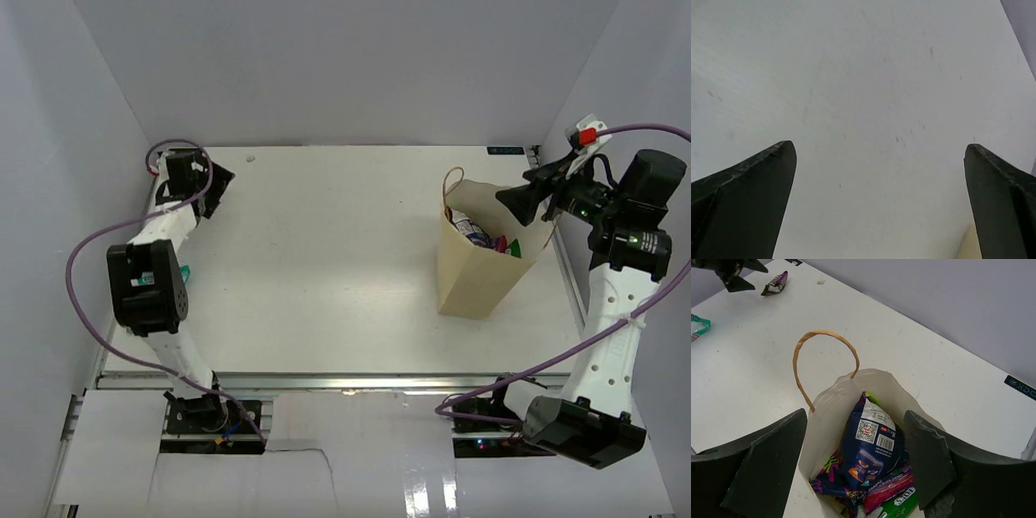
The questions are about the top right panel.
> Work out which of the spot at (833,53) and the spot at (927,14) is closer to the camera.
spot at (833,53)
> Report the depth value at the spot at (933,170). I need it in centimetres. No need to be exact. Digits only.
47
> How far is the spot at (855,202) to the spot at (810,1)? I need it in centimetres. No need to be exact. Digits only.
21
